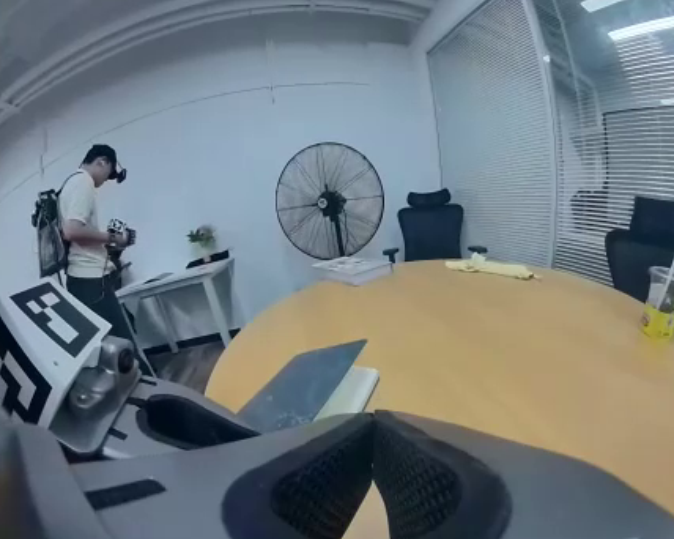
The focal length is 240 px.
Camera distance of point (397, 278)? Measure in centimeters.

Looks like 74.0 centimeters.

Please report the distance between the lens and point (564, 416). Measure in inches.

It's 6.3 inches away.

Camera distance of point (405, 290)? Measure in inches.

It's about 24.7 inches away.

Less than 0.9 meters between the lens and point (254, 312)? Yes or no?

no

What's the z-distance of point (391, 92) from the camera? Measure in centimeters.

The depth is 192.7 centimeters.

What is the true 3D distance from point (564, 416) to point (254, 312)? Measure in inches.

Best guess: 89.7 inches.

